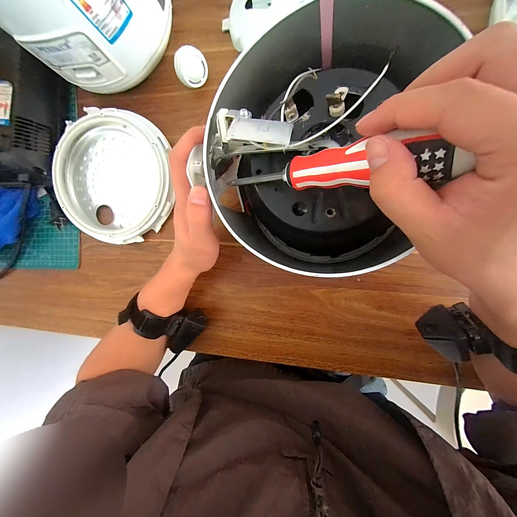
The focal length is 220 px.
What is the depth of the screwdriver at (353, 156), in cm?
16.0
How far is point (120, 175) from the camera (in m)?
0.32
